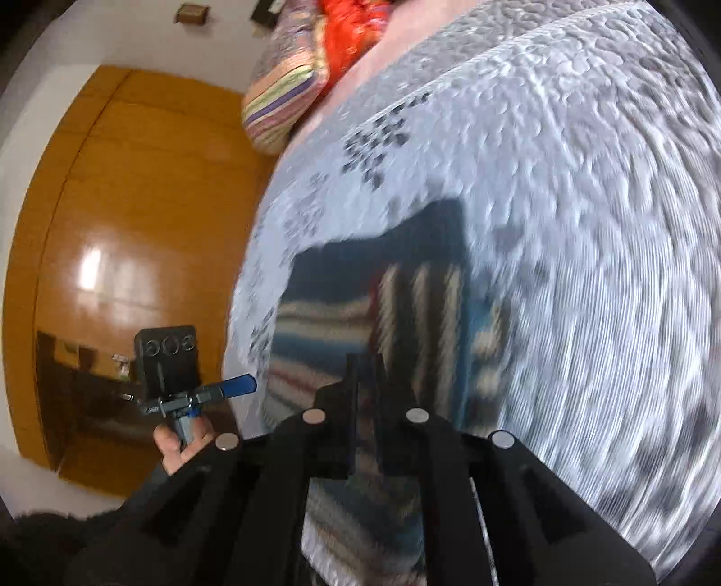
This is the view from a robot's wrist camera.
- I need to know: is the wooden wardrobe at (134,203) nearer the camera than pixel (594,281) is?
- No
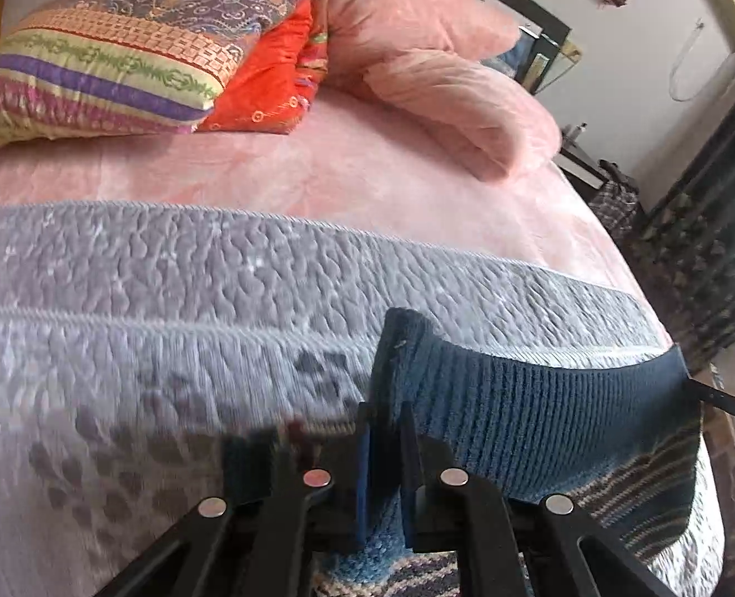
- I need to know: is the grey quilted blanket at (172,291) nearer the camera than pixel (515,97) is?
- Yes
